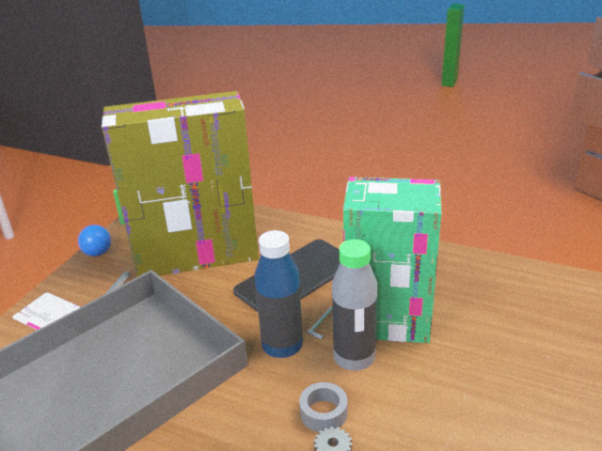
When you look at this picture and think about how far things are from the camera, which would you say is nearer, the box at column 183, row 181 or the bottle at column 278, row 297? Answer in a sentence.
Answer: Of the box at column 183, row 181 and the bottle at column 278, row 297, the shallower in depth is the bottle.
When you look at this picture and think about how far things are from the camera, which would you say is nearer, the surface at column 497, row 145 or the surface at column 481, row 275? Answer in a sentence.
Answer: Of the surface at column 497, row 145 and the surface at column 481, row 275, the shallower in depth is the surface at column 481, row 275.
When you look at this picture and think about how far things are from the camera, which would you say is nearer, the surface at column 99, row 428 or the surface at column 200, row 270? Answer in a sentence.
Answer: Of the surface at column 99, row 428 and the surface at column 200, row 270, the shallower in depth is the surface at column 99, row 428.
When you look at this picture and think about how far things are from the camera, which would you say is nearer, the surface at column 87, row 289 or the surface at column 120, row 387? Answer in a sentence.
Answer: Of the surface at column 87, row 289 and the surface at column 120, row 387, the shallower in depth is the surface at column 120, row 387.
Quick one: depth of the surface at column 196, row 288? A rough figure will do. Answer in a sentence.
Answer: The depth at the surface at column 196, row 288 is 83 cm.
How far is the surface at column 481, row 275 from the bottle at column 278, row 297? A rough figure will do. Answer in a sentence.
Answer: A string stretched from the surface at column 481, row 275 to the bottle at column 278, row 297 would measure 29 cm.
